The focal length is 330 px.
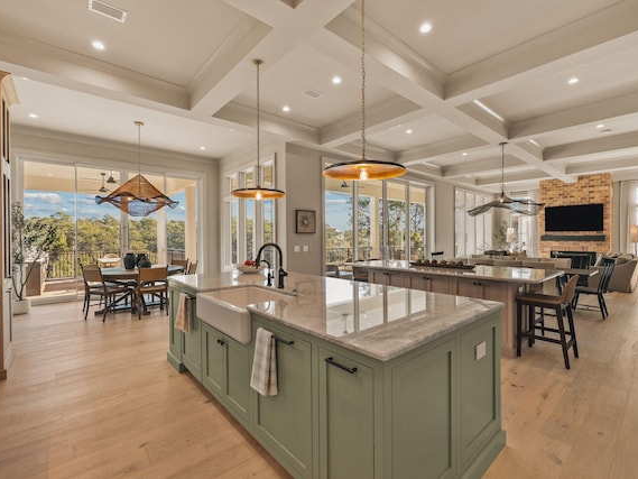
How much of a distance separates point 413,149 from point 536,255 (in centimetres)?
801

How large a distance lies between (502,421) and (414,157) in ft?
20.1

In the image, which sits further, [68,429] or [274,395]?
[68,429]

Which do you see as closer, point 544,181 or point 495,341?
point 495,341

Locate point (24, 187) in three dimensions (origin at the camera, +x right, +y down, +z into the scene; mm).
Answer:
(-5374, -942, 6165)

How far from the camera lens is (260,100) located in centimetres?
478

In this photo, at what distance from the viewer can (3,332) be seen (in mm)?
3225

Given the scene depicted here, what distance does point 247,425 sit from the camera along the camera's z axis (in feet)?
6.92

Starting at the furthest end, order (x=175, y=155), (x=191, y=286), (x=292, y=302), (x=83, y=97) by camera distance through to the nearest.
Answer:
(x=175, y=155) > (x=83, y=97) > (x=191, y=286) > (x=292, y=302)

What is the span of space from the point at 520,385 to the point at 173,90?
199 inches

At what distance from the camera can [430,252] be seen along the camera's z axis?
9430 millimetres

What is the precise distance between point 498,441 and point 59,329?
214 inches

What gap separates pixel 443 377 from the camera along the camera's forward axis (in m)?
1.56

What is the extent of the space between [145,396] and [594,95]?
639cm

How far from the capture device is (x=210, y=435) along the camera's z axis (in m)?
2.22

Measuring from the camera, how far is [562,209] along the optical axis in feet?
32.2

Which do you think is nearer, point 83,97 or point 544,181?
point 83,97

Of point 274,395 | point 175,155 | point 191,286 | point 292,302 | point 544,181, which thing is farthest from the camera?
point 544,181

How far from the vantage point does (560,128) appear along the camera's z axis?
495 cm

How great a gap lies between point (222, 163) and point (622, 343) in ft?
26.6

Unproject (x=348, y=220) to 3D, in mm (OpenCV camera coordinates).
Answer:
(673, -435, 7471)

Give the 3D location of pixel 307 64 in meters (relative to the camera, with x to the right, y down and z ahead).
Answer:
(-0.12, -1.98, 3.73)

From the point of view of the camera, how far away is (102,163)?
6835 mm
